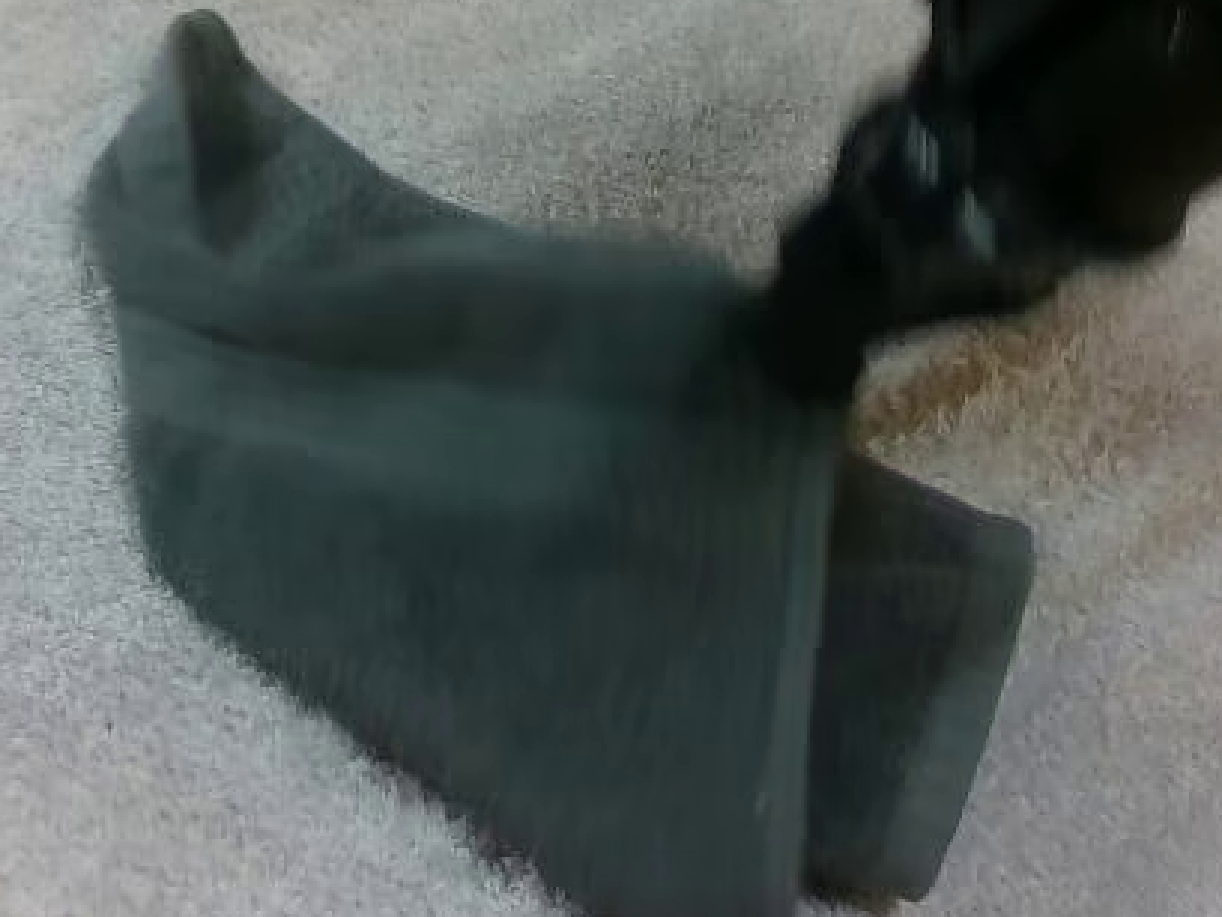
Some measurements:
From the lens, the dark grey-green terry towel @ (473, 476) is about 39.0 centimetres away.
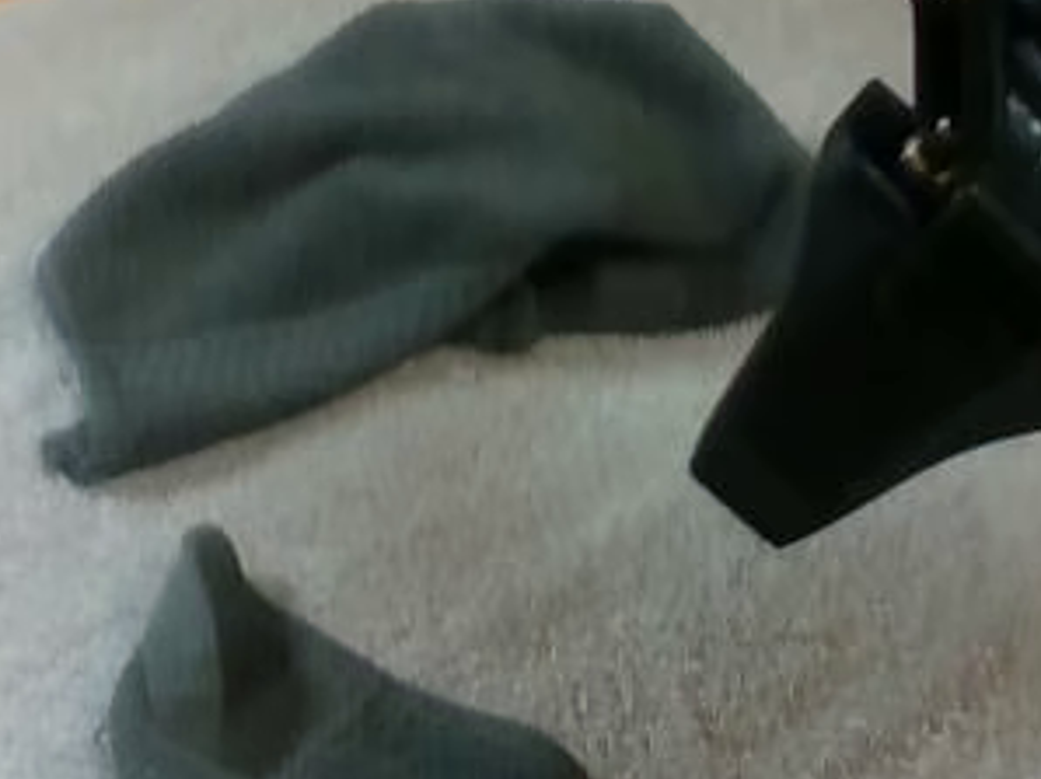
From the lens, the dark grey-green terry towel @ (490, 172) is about 57.0 centimetres away.
